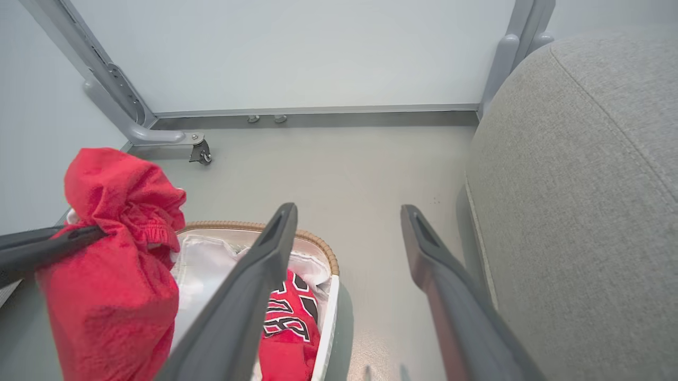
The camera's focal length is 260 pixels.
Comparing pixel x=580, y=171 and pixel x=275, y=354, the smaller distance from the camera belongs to pixel x=580, y=171.
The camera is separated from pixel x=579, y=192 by 19.9 centimeters.
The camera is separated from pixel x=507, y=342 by 5.5 centimeters.
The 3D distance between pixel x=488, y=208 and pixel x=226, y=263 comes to 40.4 centimeters.
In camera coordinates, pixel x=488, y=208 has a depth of 34.0 centimeters.
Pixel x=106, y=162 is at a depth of 21.1 centimeters.
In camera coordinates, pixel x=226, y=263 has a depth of 42.9 centimeters.
